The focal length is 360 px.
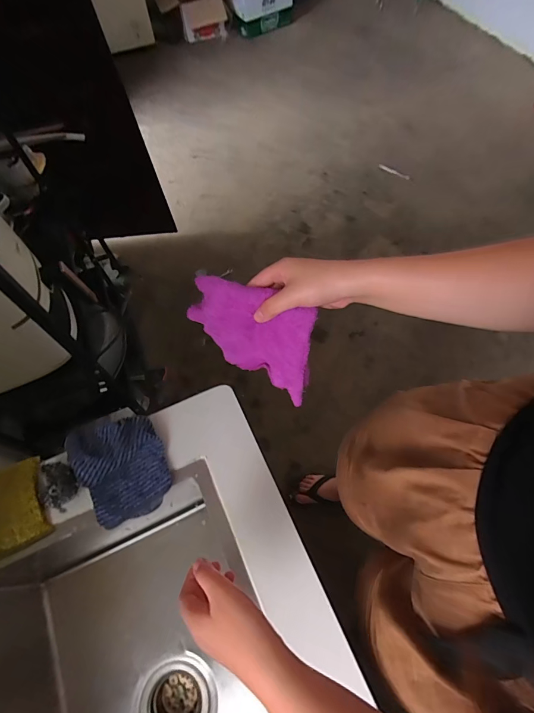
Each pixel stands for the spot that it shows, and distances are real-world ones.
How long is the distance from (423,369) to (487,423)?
1.117 meters

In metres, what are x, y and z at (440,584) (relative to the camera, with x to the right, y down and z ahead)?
(0.161, 0.210, 0.335)

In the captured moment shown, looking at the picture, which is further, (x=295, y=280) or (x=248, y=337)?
(x=248, y=337)

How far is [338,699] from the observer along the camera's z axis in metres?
0.286

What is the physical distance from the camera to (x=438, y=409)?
440mm

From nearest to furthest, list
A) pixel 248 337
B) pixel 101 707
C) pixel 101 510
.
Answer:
pixel 248 337
pixel 101 510
pixel 101 707

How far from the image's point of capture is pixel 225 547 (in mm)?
663

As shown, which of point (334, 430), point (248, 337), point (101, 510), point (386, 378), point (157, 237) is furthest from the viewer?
point (157, 237)

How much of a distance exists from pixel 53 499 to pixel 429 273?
0.554 m

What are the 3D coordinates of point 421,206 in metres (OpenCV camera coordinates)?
(0.728, -0.703, 1.708)

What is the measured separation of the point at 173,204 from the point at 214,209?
191mm

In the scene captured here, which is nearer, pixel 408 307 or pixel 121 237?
pixel 408 307

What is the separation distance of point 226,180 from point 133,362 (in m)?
1.054

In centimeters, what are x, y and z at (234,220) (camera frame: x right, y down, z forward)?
(-15.4, -64.6, 172.9)

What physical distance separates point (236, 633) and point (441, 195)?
75.49 inches

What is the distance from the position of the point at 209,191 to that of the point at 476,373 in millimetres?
1428

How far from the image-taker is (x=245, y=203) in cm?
176.5

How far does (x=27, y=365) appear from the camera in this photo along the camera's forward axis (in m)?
0.699

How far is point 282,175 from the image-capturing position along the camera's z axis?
6.079 feet

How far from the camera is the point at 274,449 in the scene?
1.248 m

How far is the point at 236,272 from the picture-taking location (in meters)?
1.751

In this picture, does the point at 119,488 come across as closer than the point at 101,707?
Yes

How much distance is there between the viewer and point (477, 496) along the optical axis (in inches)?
13.00
